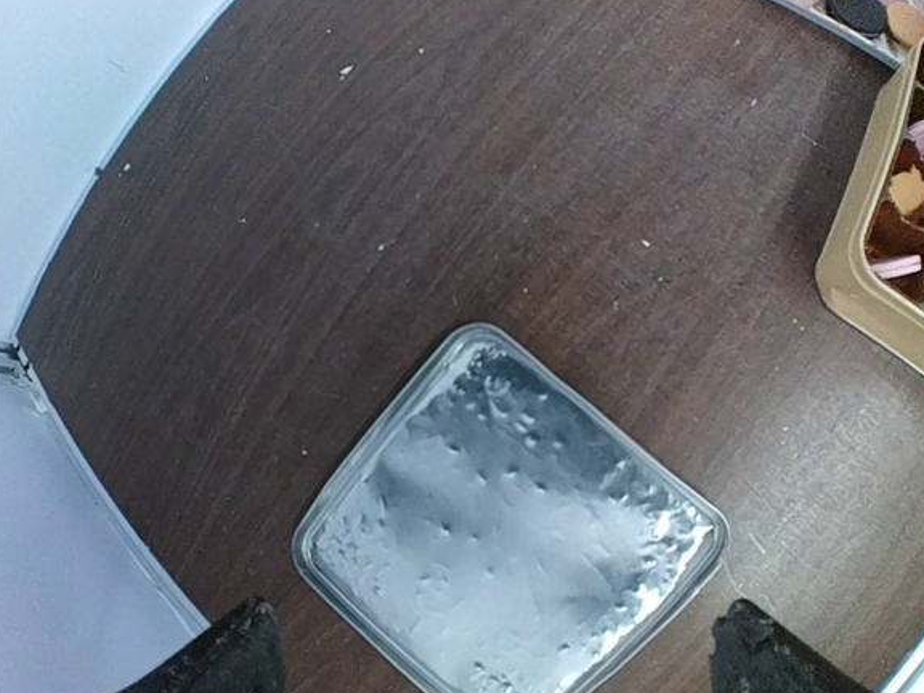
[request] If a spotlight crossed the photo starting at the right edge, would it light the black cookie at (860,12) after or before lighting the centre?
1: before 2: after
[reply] 1
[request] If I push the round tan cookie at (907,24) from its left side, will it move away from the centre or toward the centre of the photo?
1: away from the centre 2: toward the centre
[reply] 1
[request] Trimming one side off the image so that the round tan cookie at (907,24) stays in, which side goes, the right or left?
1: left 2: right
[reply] 1
